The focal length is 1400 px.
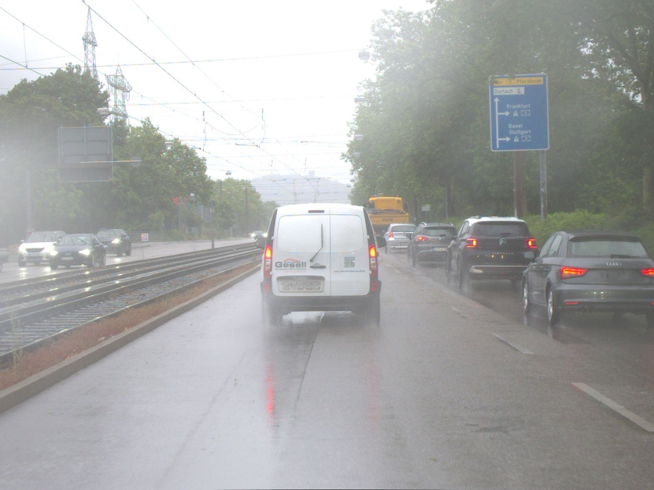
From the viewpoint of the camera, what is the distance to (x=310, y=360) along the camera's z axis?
19374mm

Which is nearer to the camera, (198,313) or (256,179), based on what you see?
(256,179)

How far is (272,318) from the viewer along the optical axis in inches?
762

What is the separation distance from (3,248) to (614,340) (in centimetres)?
4062

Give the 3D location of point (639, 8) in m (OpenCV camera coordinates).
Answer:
(9.40, -7.06, 42.05)

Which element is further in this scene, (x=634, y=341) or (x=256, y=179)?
(x=256, y=179)

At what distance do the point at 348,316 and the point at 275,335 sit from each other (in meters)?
1.50

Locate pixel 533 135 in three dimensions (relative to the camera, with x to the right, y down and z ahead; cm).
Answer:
(929, -489, 6299)

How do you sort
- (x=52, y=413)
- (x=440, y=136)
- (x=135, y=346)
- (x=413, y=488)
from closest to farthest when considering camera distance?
(x=413, y=488), (x=52, y=413), (x=135, y=346), (x=440, y=136)

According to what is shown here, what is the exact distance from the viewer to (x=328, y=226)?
1943 cm

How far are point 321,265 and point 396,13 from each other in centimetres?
5689

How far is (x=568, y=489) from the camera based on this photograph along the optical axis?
8247mm

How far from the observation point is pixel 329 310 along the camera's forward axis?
19295mm

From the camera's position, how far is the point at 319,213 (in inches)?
766

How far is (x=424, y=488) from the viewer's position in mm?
8264

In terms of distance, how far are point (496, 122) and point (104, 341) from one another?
47104 mm

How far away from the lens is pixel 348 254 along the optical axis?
1939 centimetres

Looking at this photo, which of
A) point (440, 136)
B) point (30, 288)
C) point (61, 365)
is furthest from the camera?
point (440, 136)

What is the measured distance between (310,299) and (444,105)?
184 feet

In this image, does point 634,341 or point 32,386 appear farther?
point 634,341

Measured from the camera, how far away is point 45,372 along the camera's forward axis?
48.1ft

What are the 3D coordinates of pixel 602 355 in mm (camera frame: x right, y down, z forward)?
(3855, 1541, 19629)

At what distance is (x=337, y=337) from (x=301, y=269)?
41.8 inches
